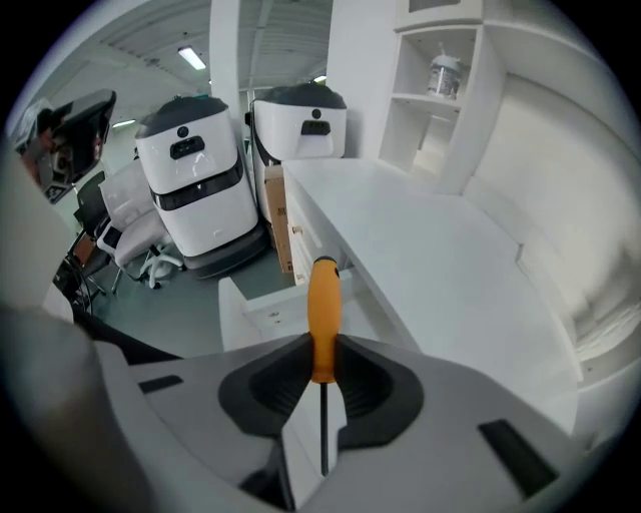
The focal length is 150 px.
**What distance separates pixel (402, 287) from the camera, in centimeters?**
16.4 cm

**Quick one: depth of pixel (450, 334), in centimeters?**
12.7 cm

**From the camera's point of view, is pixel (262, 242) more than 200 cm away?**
no

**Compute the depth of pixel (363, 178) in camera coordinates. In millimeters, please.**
362 mm

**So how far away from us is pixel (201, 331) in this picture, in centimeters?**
80.3 cm

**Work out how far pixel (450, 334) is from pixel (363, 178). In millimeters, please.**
377 mm

